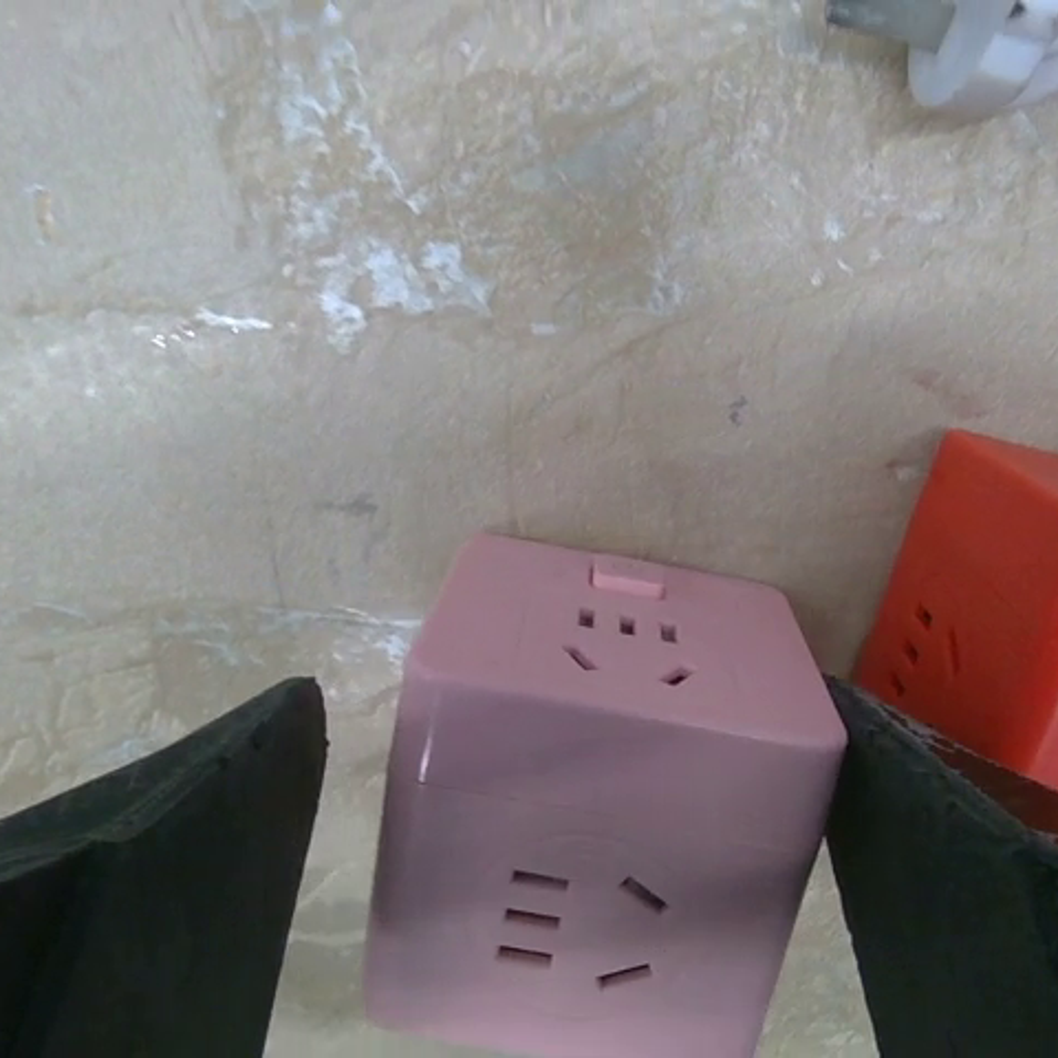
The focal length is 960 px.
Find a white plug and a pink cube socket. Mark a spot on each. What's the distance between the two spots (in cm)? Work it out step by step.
White plug: pixel (999, 49), depth ≈ 12.2 cm
Pink cube socket: pixel (618, 759), depth ≈ 12.0 cm
Difference in the image plane ≈ 10.3 cm
Depth difference = 12.2 - 12.0 = 0.2 cm
Straight-line distance = √(difference in the image plane² + depth difference²) = √(10.3² + 0.2²) = 10.3 cm
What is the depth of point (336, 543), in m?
0.178
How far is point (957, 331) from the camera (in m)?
0.162
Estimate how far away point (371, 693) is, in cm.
18.7
